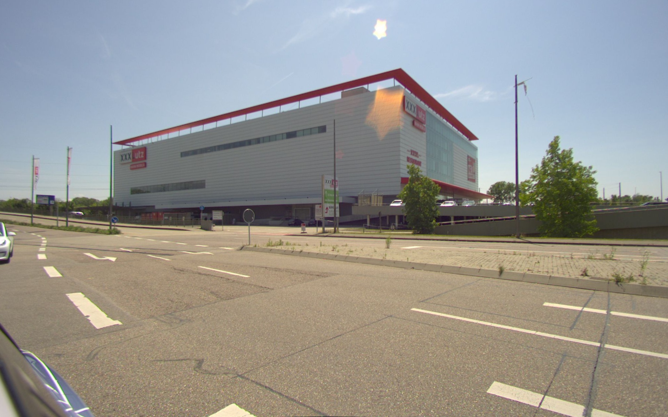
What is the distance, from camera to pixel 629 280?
6670 mm

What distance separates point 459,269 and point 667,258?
11.7m

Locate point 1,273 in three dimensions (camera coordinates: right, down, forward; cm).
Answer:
(-1004, 198, 1067)

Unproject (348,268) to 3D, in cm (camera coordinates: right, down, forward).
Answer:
(64, 189, 1103)

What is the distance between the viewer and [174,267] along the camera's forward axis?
40.6 ft

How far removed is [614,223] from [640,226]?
1.51 metres

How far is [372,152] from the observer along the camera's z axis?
72171 millimetres

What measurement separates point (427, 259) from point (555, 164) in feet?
70.3

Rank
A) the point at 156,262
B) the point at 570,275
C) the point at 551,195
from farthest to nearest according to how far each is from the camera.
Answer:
the point at 551,195, the point at 156,262, the point at 570,275

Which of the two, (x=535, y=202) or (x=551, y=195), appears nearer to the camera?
(x=551, y=195)

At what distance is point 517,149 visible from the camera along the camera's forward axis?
24.7 m

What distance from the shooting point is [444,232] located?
34.4m

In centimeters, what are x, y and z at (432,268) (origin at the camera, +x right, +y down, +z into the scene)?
(288, 164, 961)

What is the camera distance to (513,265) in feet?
31.9

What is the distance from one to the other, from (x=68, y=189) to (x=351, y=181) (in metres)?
48.9

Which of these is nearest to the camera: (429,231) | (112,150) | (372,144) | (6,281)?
(6,281)

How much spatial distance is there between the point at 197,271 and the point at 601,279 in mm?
10657

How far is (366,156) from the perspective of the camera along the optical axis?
72922 millimetres

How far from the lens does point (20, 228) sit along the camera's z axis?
5742 centimetres

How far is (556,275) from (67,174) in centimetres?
5873

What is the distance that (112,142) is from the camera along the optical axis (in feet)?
125

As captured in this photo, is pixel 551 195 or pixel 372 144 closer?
pixel 551 195

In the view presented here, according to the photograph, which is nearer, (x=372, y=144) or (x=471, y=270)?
(x=471, y=270)
